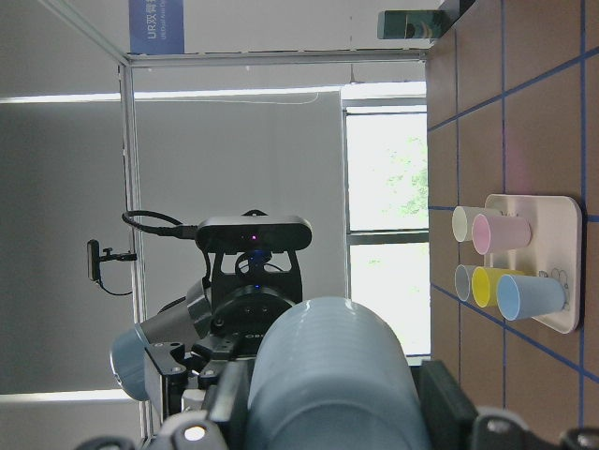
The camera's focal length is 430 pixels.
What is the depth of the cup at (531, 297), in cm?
69.5
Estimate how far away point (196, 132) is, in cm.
232.1
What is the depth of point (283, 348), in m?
0.15
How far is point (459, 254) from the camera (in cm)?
113.8
